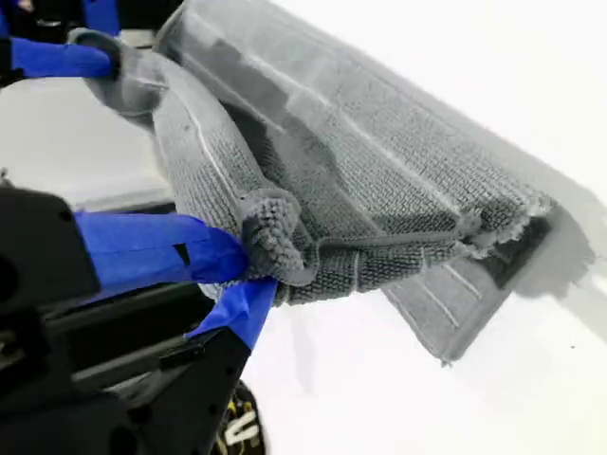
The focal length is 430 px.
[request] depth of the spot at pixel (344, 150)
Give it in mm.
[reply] I'd say 220 millimetres.
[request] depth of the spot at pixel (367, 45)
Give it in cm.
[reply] Approximately 22.4 centimetres.
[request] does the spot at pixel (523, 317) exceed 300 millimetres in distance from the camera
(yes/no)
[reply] no
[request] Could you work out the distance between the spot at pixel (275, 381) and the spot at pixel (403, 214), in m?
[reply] About 0.367 metres.
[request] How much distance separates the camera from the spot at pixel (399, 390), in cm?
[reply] About 27.7 centimetres.
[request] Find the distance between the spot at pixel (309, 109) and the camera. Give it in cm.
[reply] Approximately 24.6 centimetres.
